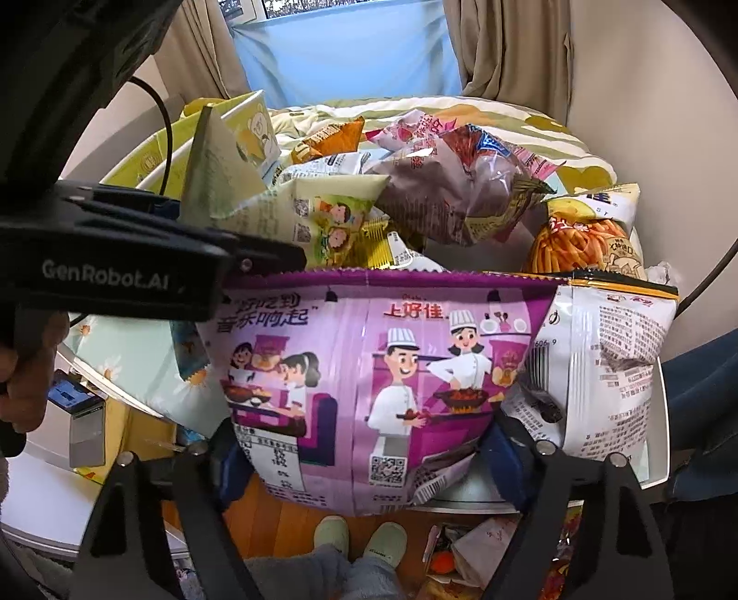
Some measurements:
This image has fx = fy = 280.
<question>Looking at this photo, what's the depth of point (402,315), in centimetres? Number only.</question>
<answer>8.1</answer>
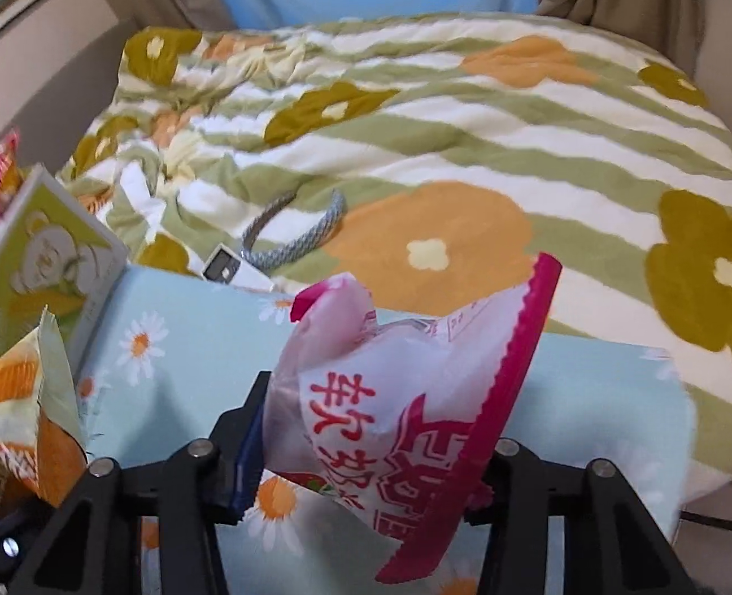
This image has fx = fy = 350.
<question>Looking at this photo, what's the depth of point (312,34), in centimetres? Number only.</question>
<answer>72.2</answer>
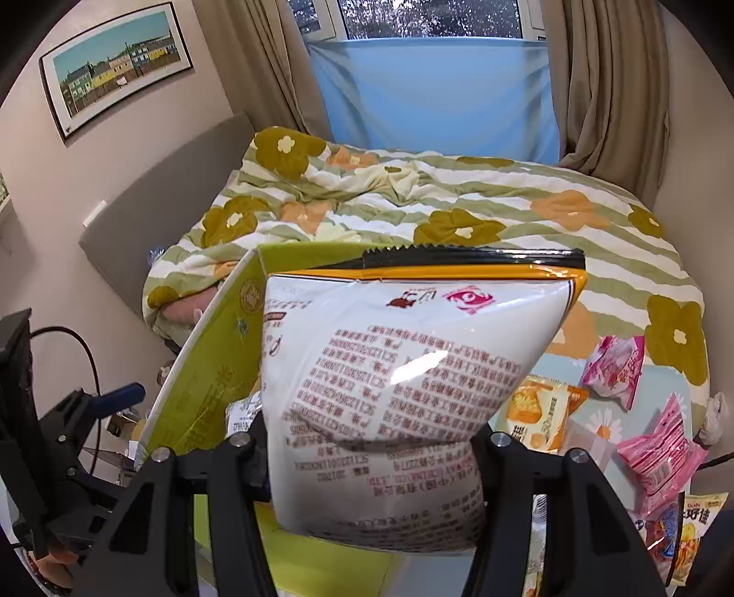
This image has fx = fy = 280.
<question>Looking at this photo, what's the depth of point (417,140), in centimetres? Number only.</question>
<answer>122.0</answer>
